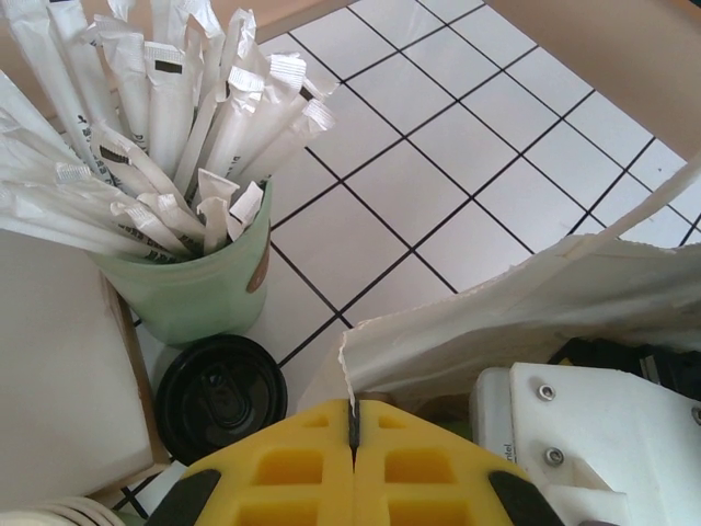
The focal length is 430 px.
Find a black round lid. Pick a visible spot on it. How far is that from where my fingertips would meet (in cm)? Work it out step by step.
Where the fingertips would meet: pixel (354, 423), depth: about 9.4 cm
Black round lid: pixel (222, 391), depth: about 31.2 cm
Ahead = object depth - fingertip depth = 31.2 - 9.4 = 21.8 cm
Right of the fingertips: about -9.2 cm
Down from the fingertips: about 5.7 cm
Straight-line distance = sqrt(ahead^2 + right^2 + down^2) = sqrt(21.8^2 + (-9.2)^2 + 5.7^2) = 24.3 cm
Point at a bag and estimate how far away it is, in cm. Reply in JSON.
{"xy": [599, 285], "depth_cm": 15.4}
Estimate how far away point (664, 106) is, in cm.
59.2
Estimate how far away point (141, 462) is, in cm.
26.4
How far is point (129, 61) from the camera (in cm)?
16.9
